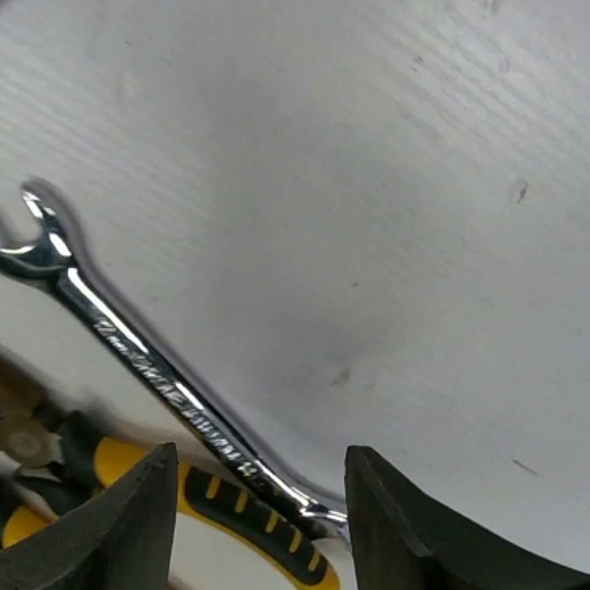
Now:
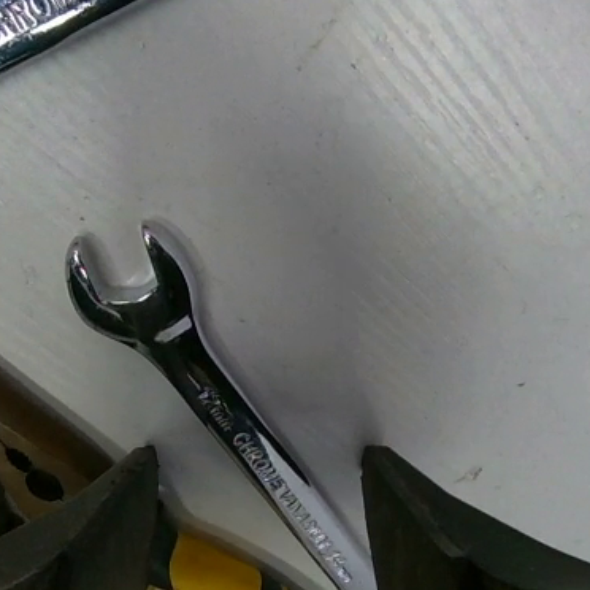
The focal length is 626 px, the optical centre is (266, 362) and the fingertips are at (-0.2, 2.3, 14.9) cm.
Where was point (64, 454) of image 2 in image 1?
out of view
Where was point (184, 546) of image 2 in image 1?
[107, 446]
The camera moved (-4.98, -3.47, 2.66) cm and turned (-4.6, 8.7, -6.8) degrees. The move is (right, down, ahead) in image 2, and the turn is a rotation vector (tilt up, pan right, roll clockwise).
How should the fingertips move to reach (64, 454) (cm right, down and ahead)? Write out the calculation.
Same point in image 1: out of view, so can't triangulate
Depth by eye ≈ 13.8 cm
Right of the camera = (x − centre x) × depth / focal length = (64 − 266) × 13.8 / 626 = -4.5 cm
Down from the camera = (y − centre y) × depth / focal length = (454 − 362) × 13.8 / 626 = 2.0 cm
Offset = (right, down, depth) − fingertips = (-4.5, 2.0, 13.8) − (-0.2, 2.3, 14.9) = (-4.3, -0.3, -1.1) cm
Is that point where the fingertips would close? maybe
